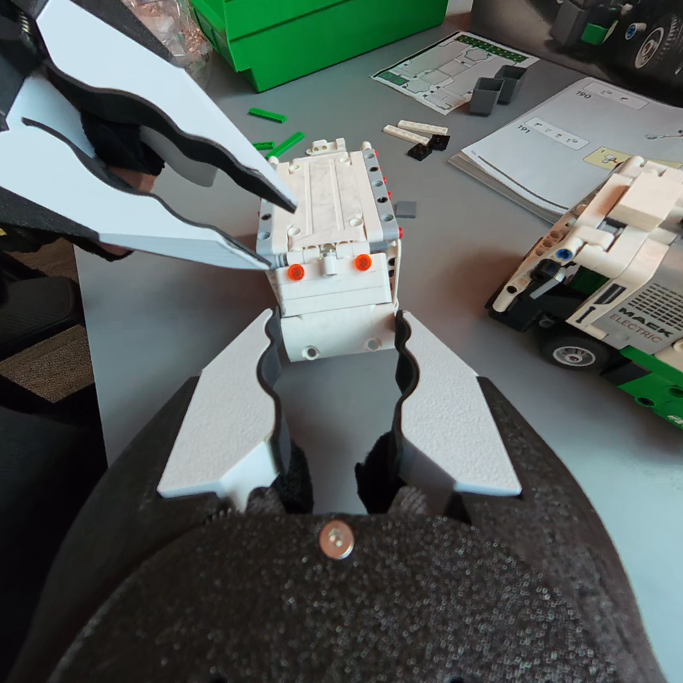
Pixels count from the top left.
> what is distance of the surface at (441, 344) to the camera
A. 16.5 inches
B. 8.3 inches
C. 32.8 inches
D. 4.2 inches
D
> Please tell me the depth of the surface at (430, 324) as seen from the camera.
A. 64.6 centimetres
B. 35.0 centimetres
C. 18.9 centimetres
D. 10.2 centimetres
C
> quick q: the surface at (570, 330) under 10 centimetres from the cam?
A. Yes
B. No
B
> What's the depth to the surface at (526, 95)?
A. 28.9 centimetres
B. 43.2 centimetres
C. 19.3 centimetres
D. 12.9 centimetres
A
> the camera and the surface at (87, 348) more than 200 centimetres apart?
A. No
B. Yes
A
